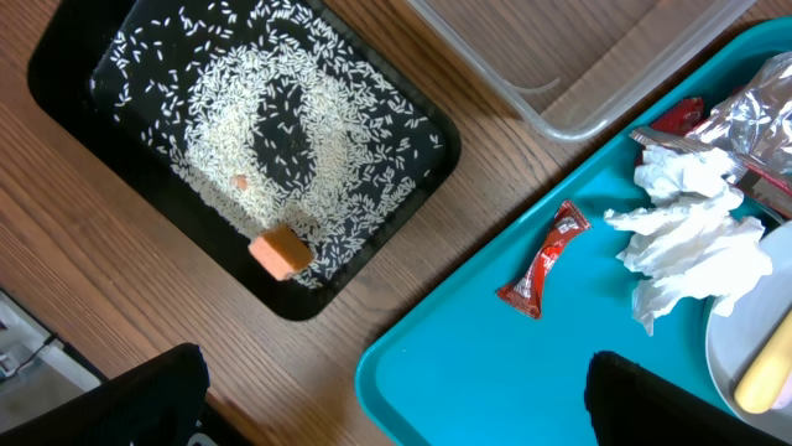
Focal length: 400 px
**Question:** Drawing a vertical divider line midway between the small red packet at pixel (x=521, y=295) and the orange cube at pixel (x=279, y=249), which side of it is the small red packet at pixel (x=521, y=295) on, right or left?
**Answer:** right

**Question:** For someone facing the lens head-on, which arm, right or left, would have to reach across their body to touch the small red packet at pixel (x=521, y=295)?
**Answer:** right

